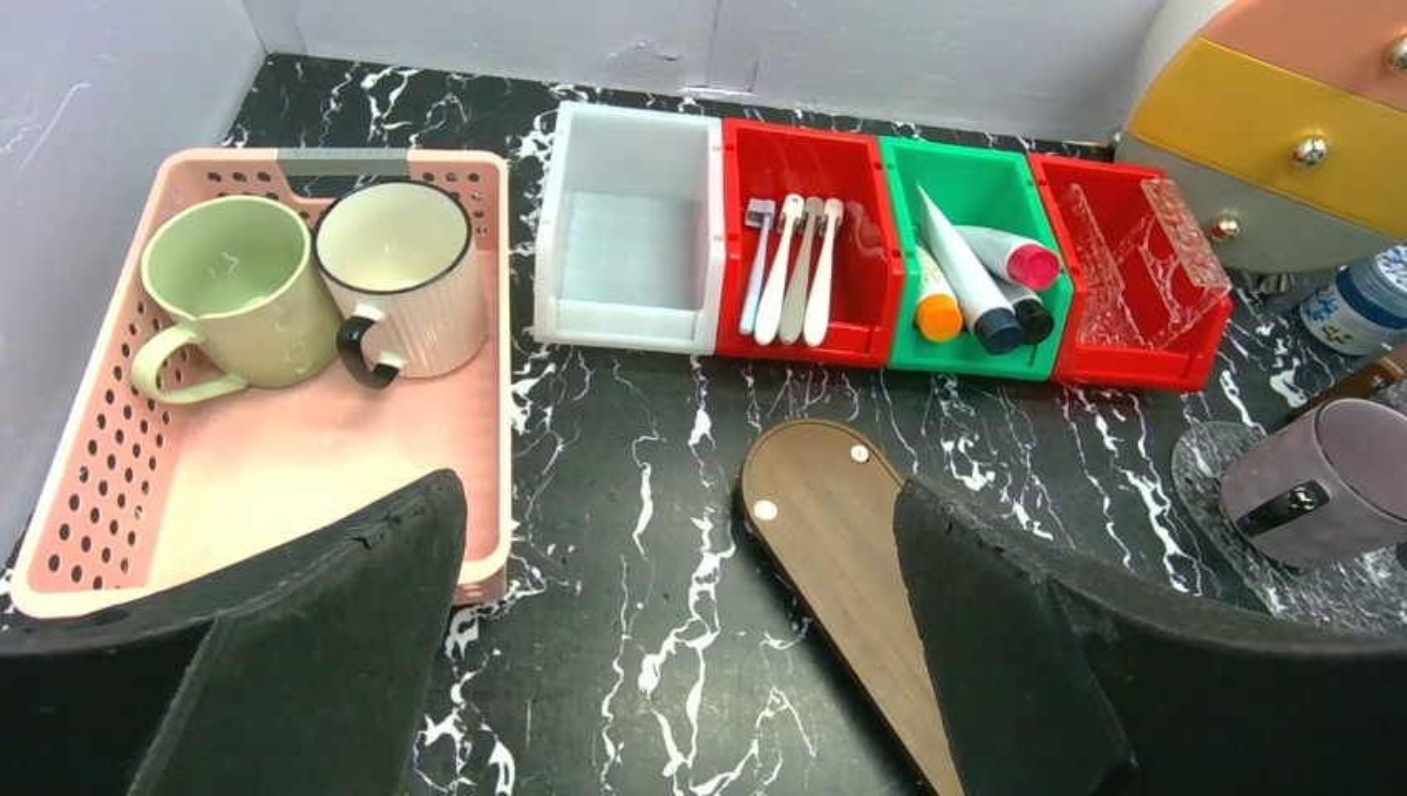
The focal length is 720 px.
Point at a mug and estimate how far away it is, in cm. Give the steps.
Location: (231, 281)
Edges: (211, 201), (243, 387)
Apparent size = sqrt((243 - 211)**2 + (387 - 201)**2) = 189 px
Physical size ~ 11.0 cm
Distance = focal length * physical size / apparent size = 720 * 11.0 / 189 = 41.9 cm
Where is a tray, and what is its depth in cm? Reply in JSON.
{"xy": [183, 485], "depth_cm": 41.2}
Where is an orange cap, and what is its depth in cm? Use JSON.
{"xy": [934, 314], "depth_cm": 46.9}
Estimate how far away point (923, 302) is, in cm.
47.8
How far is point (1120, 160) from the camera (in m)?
0.582
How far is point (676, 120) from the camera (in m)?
0.525
